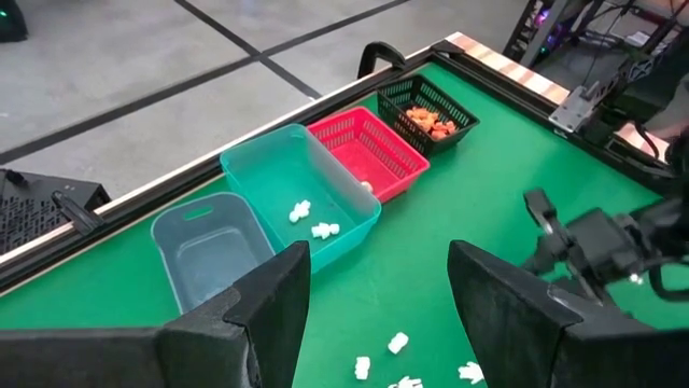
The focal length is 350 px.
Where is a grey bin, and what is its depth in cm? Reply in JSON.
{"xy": [206, 250], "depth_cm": 41.8}
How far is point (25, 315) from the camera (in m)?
0.348
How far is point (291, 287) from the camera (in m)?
0.083
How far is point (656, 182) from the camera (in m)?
0.602
